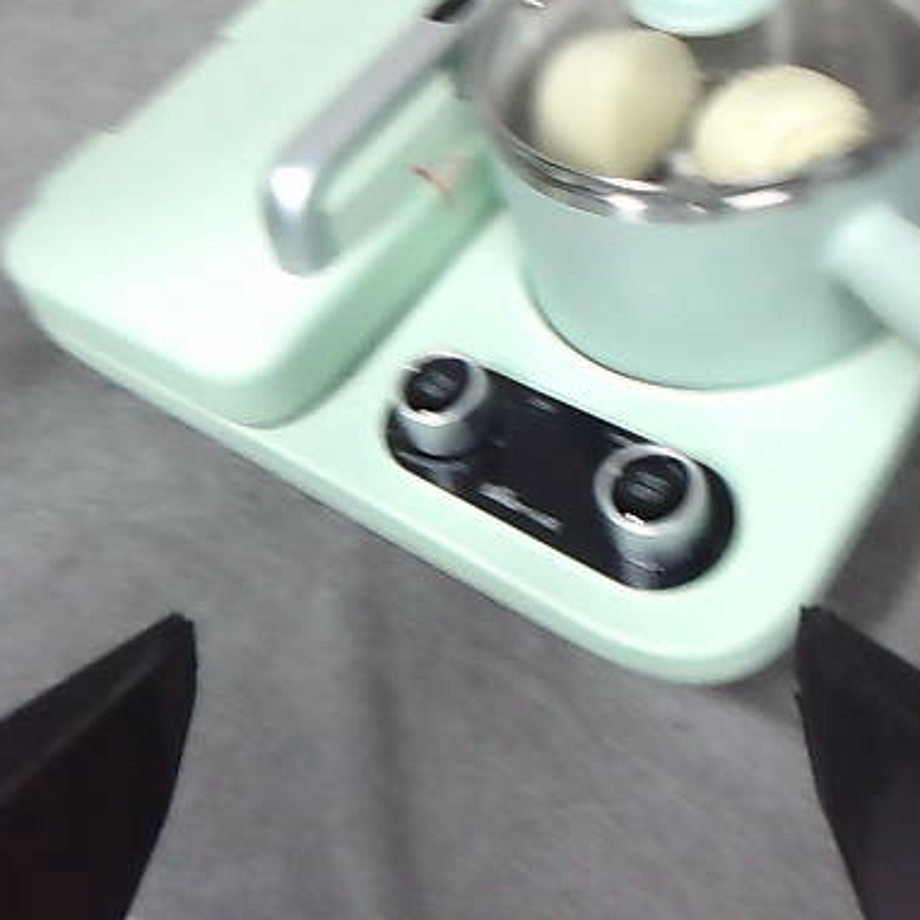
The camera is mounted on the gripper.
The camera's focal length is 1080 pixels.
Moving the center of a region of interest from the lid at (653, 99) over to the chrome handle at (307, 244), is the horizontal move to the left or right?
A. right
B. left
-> B
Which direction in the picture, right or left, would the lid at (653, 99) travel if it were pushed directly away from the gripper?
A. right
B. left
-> A
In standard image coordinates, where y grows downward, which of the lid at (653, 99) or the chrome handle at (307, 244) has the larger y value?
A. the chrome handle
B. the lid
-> A
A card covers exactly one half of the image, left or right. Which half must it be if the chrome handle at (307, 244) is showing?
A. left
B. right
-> B
